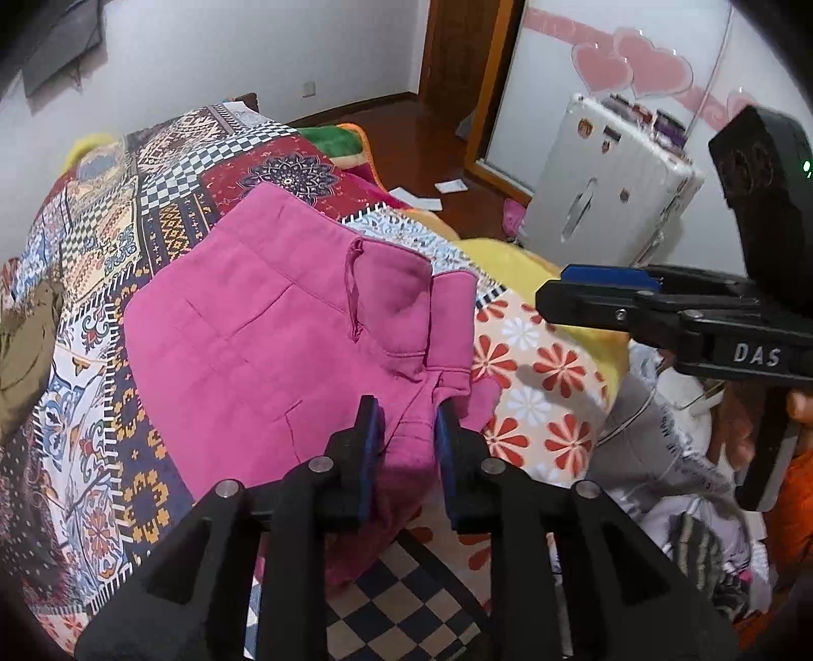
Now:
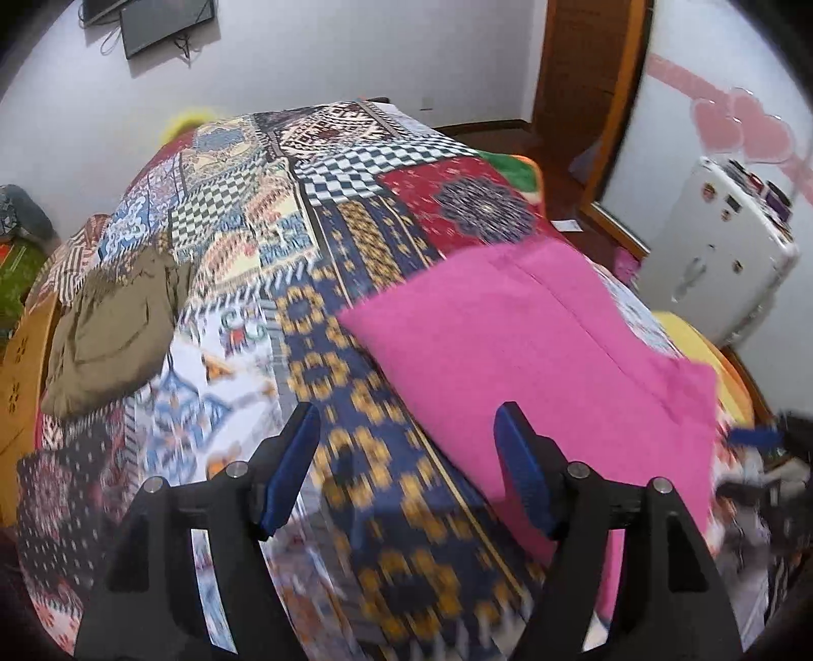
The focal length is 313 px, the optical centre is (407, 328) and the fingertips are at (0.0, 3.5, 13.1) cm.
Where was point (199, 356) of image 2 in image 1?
[71, 358]
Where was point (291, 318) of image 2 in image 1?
[122, 312]
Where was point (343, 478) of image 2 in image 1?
[125, 421]
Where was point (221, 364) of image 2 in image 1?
[83, 359]
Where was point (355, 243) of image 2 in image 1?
[164, 240]
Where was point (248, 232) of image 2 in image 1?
[98, 250]
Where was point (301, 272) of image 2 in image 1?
[129, 273]
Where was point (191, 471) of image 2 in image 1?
[64, 443]
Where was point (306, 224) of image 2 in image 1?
[134, 233]
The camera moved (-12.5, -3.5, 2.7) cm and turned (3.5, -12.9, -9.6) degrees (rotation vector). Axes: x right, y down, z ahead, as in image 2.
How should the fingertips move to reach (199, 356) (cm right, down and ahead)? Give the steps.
Same point in image 1: (71, 358)
Lens distortion: too large to triangulate
Depth ~ 21.6 cm
Right of the camera ~ -17.2 cm
Down from the camera ~ 2.4 cm
Offset = (right, down, depth) - fingertips = (-17.2, 2.4, 21.6) - (0.0, 3.5, 13.1) = (-17.2, -1.1, 8.5) cm
Would closing now pinch that exact spot? no
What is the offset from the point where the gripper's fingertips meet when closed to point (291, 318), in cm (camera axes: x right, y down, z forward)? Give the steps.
Same point in image 1: (122, 312)
Lens distortion: too large to triangulate
Depth ~ 23.7 cm
Right of the camera ~ -9.2 cm
Down from the camera ~ -0.8 cm
Offset = (right, down, depth) - fingertips = (-9.2, -0.8, 23.7) - (0.0, 3.5, 13.1) = (-9.2, -4.3, 10.6) cm
Would closing now pinch that exact spot? no
